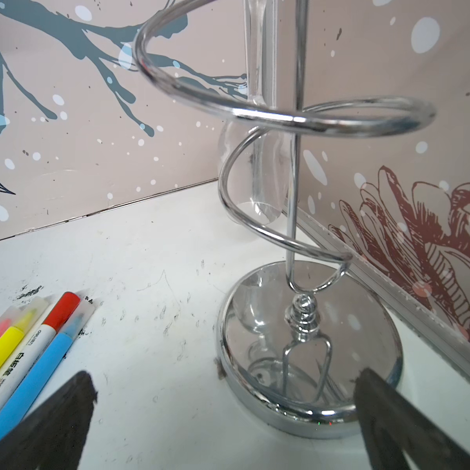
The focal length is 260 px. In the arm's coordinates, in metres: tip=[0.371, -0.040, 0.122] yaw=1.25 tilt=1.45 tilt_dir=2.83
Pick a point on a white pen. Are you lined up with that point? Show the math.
White pen: at (11, 369)
Spot straight below the gripper: below the picture
Offset right in the picture ≈ -0.185 m
Offset up in the picture ≈ 0.070 m
Picture right, in the arm's axes = (cos(yaw), sin(yaw)) = (cos(1.25), sin(1.25)) = (0.315, 0.949)
Picture up, in the arm's axes = (-sin(yaw), cos(yaw)) = (-0.949, 0.315)
Move = offset right · picture right + offset up · picture up = -0.185 · (0.315, 0.949) + 0.070 · (-0.949, 0.315) = (-0.125, -0.154) m
Goal = tip + move = (0.371, -0.040) + (-0.125, -0.154) = (0.246, -0.194) m
Length of the move = √((-0.125)² + (-0.154)²) = 0.198 m
Lined up (within 0.02 m)? 0.198 ≥ 0.02, so no
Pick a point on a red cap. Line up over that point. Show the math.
Red cap: at (61, 309)
Spot straight below the gripper: below the picture
Offset right in the picture ≈ -0.172 m
Offset up in the picture ≈ 0.127 m
Picture right, in the arm's axes = (cos(yaw), sin(yaw)) = (cos(1.25), sin(1.25)) = (0.315, 0.949)
Picture up, in the arm's axes = (-sin(yaw), cos(yaw)) = (-0.949, 0.315)
Move = offset right · picture right + offset up · picture up = -0.172 · (0.315, 0.949) + 0.127 · (-0.949, 0.315) = (-0.175, -0.123) m
Goal = tip + move = (0.371, -0.040) + (-0.175, -0.123) = (0.196, -0.163) m
Length of the move = √((-0.175)² + (-0.123)²) = 0.214 m
Lined up to begin with (within 0.02 m)? 0.214 ≥ 0.02, so no
